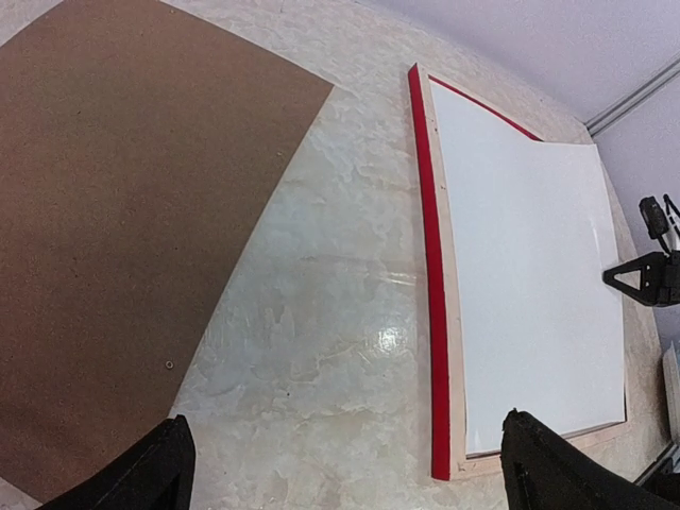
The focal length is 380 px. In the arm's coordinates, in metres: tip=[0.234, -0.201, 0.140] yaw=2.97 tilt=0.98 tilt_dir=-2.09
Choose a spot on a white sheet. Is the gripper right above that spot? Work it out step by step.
White sheet: pixel (534, 241)
Where the gripper would land: (245, 428)
Gap right in the image ≈ 0.307 m
Gap up in the image ≈ 0.183 m
Image right, in the arm's axes = (cos(yaw), sin(yaw)) = (cos(2.97), sin(2.97)) = (-0.985, 0.171)
Image up, in the arm's axes = (-sin(yaw), cos(yaw)) = (-0.171, -0.985)
Move = gap right * image right + gap up * image up = 0.307 * (-0.985, 0.171) + 0.183 * (-0.171, -0.985) = (-0.334, -0.128) m
Target = tip + move = (0.234, -0.201) + (-0.334, -0.128) = (-0.100, -0.329) m
Distance to move = sqrt((-0.334)^2 + (-0.128)^2) = 0.358 m
Lined up (within 0.02 m)? 0.358 >= 0.02, so no
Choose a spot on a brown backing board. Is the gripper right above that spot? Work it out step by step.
Brown backing board: pixel (152, 128)
Where the gripper would land: (245, 428)
Gap right in the image ≈ -0.092 m
Gap up in the image ≈ 0.199 m
Image right, in the arm's axes = (cos(yaw), sin(yaw)) = (cos(2.97), sin(2.97)) = (-0.985, 0.171)
Image up, in the arm's axes = (-sin(yaw), cos(yaw)) = (-0.171, -0.985)
Move = gap right * image right + gap up * image up = -0.092 * (-0.985, 0.171) + 0.199 * (-0.171, -0.985) = (0.057, -0.212) m
Target = tip + move = (0.234, -0.201) + (0.057, -0.212) = (0.291, -0.413) m
Distance to move = sqrt(0.057^2 + (-0.212)^2) = 0.220 m
Lined up (within 0.02 m)? 0.220 >= 0.02, so no
